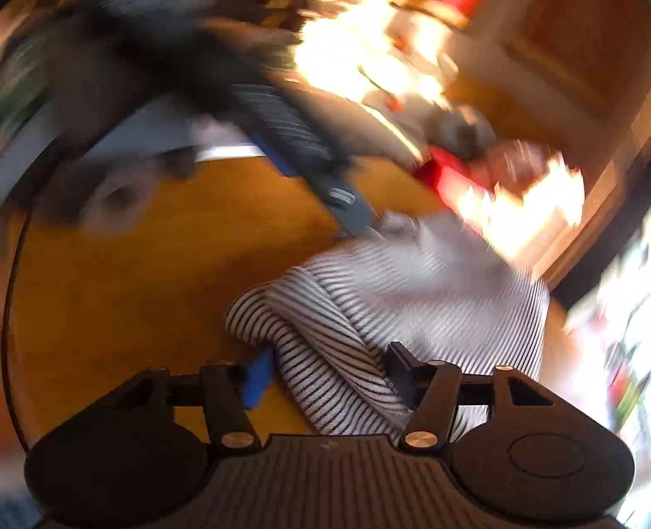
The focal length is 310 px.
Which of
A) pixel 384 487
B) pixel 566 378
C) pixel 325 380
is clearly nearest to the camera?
pixel 384 487

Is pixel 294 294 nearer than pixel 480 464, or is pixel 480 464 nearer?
pixel 480 464

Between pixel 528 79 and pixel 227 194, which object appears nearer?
pixel 227 194

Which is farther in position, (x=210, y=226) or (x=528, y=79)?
(x=528, y=79)

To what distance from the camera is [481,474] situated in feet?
0.136

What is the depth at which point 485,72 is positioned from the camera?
1.216m

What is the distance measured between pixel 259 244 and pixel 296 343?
12.4cm

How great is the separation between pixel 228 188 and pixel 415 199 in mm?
281

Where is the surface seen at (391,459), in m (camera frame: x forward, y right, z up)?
(0.050, 0.012, -0.037)

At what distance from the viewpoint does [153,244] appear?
218 mm

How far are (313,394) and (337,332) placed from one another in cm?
3.4

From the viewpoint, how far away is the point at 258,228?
10.84 inches

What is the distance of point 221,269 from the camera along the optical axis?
0.726 ft

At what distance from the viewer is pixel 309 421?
152 millimetres

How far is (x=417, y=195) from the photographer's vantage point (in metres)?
0.475

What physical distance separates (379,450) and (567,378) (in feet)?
1.051

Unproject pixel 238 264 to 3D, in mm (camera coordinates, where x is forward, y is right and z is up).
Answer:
(231, -67, 0)

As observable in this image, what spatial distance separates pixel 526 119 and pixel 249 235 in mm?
1521

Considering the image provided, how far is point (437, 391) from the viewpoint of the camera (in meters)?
0.075

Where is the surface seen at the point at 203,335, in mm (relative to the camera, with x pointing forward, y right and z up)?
(174, -74, -42)

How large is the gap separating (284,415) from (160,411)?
4.04 inches

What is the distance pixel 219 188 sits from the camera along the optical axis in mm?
312

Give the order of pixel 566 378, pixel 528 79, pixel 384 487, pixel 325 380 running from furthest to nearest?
1. pixel 528 79
2. pixel 566 378
3. pixel 325 380
4. pixel 384 487
